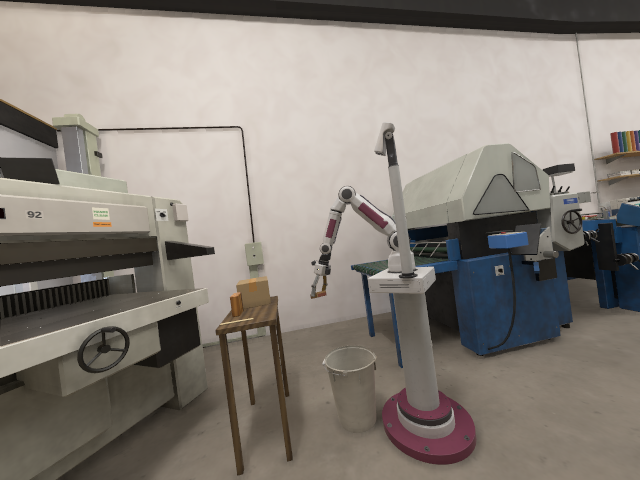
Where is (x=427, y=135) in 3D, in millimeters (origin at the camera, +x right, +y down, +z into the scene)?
(1572, -1528, 3460)

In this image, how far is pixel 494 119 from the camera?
3.650 m

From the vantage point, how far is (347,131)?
3.265 m

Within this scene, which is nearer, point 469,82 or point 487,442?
point 487,442

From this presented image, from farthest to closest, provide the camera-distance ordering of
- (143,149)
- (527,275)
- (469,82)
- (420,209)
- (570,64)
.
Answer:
(570,64), (469,82), (143,149), (420,209), (527,275)

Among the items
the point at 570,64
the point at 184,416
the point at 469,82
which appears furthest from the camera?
the point at 570,64

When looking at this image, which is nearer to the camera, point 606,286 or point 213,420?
point 213,420

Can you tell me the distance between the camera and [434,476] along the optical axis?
3.482 ft

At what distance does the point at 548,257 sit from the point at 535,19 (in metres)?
4.072

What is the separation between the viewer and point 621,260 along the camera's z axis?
222.3 centimetres

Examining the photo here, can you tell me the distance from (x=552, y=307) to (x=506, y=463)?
5.043 feet

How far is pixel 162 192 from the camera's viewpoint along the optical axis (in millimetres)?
2870

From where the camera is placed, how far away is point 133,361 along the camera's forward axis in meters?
1.188

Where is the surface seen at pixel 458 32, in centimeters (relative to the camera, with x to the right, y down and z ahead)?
(209.8, -314.3, 358.5)

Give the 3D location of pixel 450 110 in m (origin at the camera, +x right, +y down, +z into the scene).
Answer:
(1.947, -1.932, 3.531)

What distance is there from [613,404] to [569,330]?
1.077 m

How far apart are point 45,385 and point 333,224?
1.478 meters

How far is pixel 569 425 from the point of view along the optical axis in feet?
4.009

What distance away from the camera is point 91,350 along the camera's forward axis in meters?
1.046

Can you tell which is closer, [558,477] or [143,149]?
[558,477]

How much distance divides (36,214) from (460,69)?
4922mm

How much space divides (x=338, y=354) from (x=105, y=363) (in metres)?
1.235

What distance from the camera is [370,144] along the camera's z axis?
10.875 ft
